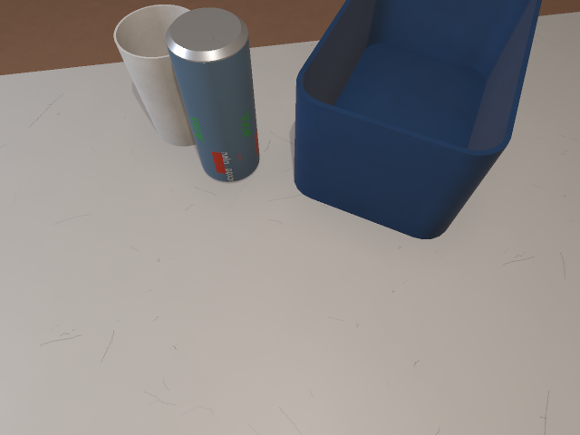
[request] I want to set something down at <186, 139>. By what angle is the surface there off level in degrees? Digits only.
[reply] 87
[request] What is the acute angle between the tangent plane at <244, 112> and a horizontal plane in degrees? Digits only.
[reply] 90
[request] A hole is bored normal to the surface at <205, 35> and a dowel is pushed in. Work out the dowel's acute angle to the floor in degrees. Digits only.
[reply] 90
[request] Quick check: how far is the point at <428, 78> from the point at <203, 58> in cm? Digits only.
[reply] 27.3
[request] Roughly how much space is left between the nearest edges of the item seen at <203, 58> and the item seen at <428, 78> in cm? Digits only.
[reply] 3.3
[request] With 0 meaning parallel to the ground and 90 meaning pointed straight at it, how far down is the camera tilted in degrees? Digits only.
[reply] 59
